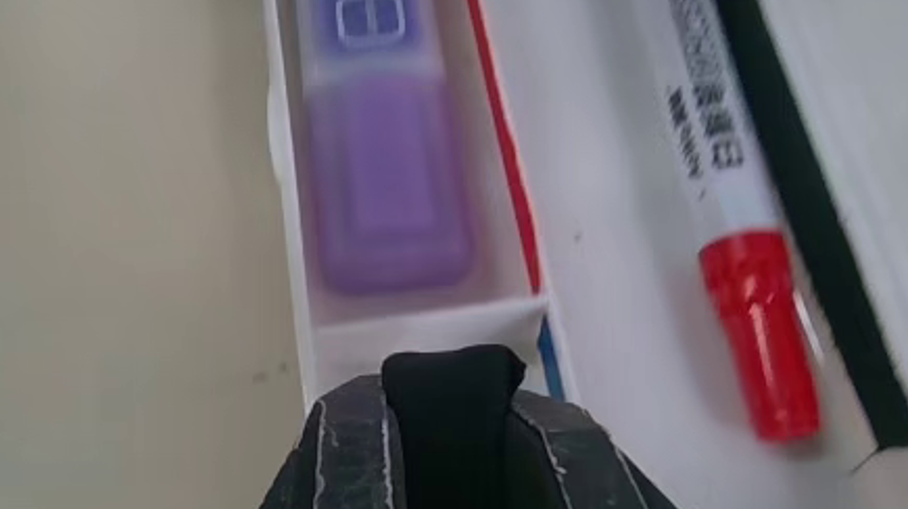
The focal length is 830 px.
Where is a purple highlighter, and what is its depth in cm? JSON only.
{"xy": [383, 140], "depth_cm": 13.7}
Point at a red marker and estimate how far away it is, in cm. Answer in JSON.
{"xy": [717, 153], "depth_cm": 13.8}
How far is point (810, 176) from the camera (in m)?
0.134
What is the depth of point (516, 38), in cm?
15.8
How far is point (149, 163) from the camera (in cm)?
15.6
